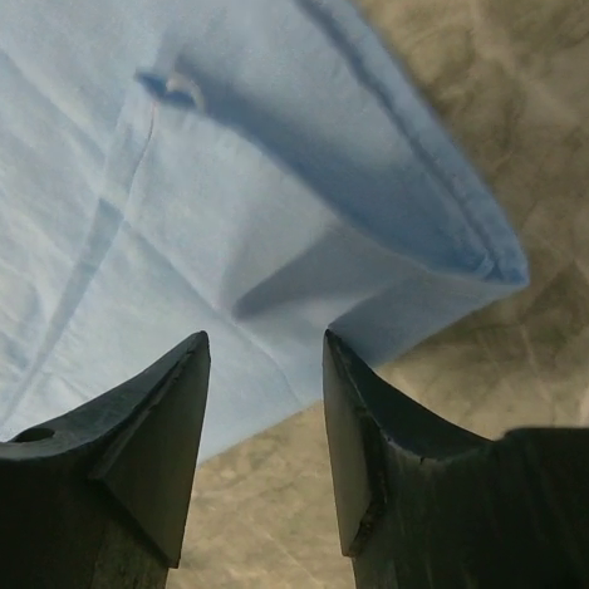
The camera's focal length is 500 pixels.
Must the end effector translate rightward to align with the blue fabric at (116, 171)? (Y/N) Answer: N.
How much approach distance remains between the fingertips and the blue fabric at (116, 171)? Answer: 0.044 m.
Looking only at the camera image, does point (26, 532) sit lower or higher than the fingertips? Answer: Lower.
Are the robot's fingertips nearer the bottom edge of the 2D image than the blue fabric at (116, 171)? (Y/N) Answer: Y.
